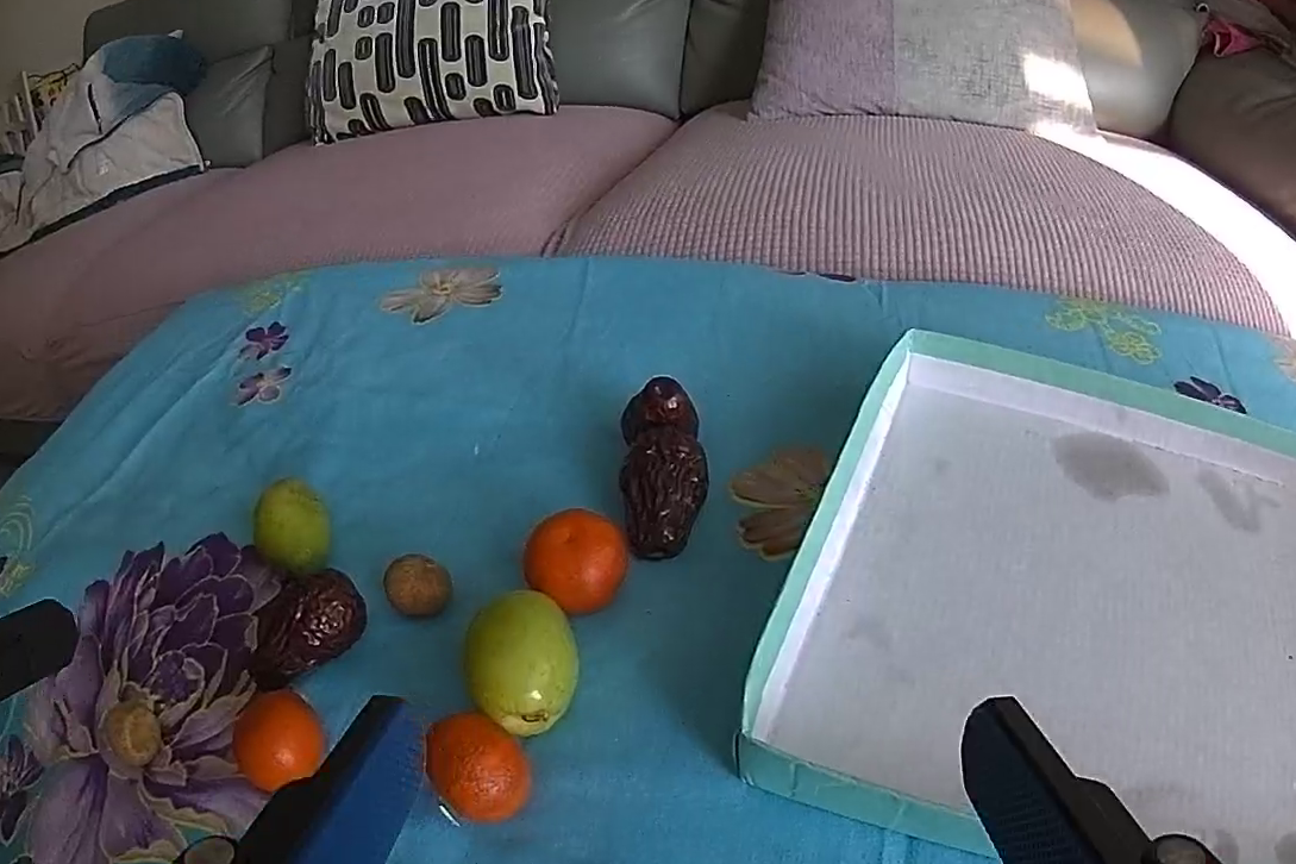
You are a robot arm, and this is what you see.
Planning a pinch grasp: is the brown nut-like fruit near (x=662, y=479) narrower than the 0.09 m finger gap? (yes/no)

Yes

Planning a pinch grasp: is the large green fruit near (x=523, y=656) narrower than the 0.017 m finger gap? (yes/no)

No

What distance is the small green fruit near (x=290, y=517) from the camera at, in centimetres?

28.2 cm

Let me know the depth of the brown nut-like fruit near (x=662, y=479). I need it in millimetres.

288 mm

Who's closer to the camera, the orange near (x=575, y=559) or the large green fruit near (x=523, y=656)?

The large green fruit

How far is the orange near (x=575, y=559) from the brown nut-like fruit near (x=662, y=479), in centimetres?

5.2 cm

